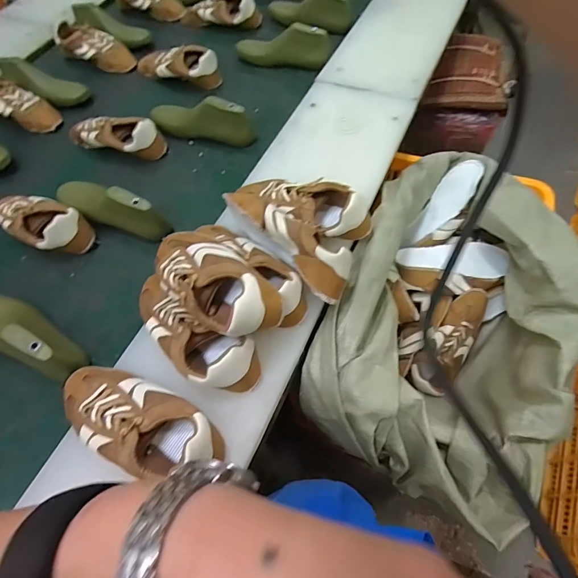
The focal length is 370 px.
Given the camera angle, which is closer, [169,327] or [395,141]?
[169,327]

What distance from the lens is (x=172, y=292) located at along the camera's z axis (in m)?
0.531

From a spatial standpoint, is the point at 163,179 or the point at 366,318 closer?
the point at 366,318

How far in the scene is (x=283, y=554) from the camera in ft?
0.338

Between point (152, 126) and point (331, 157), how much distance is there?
408 millimetres

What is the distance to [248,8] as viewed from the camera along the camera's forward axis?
3.572 feet

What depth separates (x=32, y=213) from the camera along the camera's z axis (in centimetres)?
69.7

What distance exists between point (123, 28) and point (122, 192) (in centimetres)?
70.8

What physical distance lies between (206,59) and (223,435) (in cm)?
89.4

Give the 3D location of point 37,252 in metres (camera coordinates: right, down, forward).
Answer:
(-0.472, -0.069, 0.704)

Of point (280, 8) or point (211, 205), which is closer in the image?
point (211, 205)

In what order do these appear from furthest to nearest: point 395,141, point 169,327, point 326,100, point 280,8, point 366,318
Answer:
point 280,8 > point 326,100 > point 395,141 > point 366,318 > point 169,327

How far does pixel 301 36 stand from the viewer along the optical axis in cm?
94.2

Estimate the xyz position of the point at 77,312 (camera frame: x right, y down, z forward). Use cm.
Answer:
(-38.6, 4.3, 68.4)

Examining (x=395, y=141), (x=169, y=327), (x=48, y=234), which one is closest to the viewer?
(x=169, y=327)

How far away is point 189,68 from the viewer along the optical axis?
3.086 ft

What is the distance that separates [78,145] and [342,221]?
703mm

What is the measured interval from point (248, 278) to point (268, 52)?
800 mm

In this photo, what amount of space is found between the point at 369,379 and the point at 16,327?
514 millimetres

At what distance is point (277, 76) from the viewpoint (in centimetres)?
100.4

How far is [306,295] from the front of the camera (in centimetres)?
56.7

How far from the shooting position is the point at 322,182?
623 millimetres

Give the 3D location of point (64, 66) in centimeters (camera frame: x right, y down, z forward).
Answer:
(-66.7, -66.1, 111.5)
